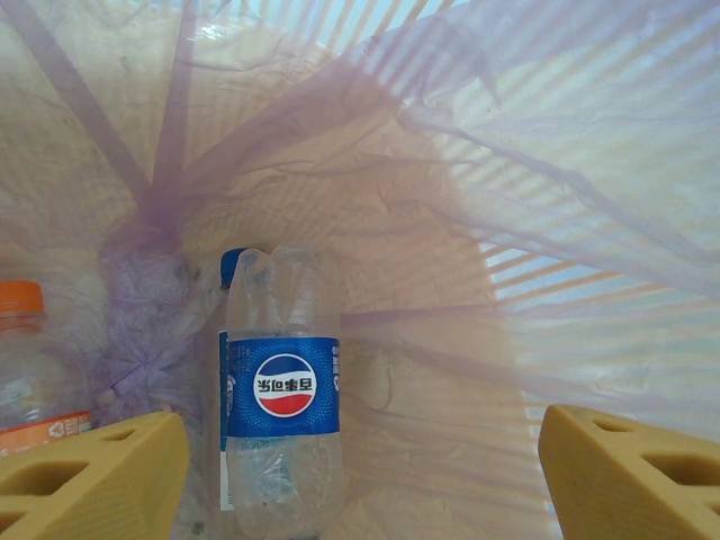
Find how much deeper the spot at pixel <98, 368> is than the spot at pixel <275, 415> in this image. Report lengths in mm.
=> 82
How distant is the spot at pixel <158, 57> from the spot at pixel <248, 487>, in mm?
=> 159
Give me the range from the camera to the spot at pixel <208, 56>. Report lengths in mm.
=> 135
